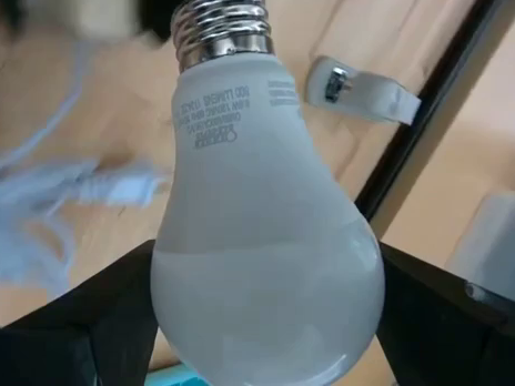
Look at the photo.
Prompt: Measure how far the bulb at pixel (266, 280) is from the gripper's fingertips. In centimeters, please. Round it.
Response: 3 centimeters

